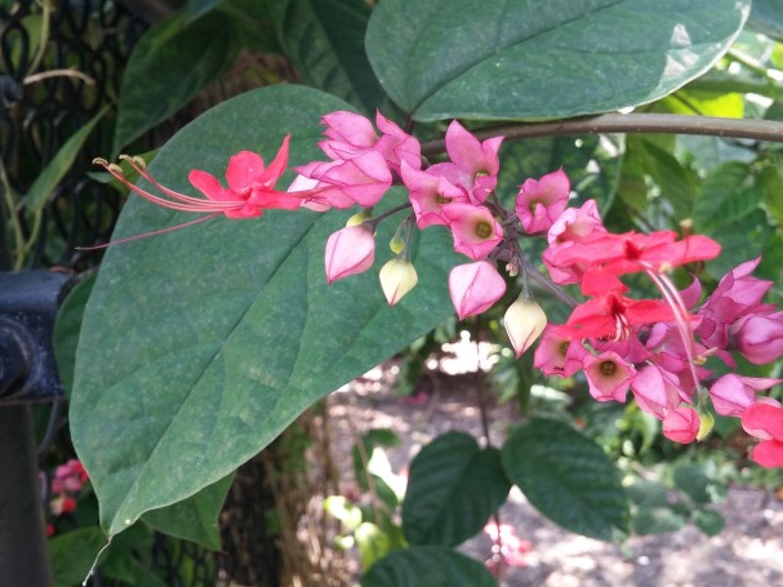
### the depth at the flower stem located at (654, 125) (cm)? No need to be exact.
32

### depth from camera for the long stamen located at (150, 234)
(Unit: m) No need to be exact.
0.30

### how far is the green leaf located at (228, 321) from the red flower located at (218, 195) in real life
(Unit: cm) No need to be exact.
3

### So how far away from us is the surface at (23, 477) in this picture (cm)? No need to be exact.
33

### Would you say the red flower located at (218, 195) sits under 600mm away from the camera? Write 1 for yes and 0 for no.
1

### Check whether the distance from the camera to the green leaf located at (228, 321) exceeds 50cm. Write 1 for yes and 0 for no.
0

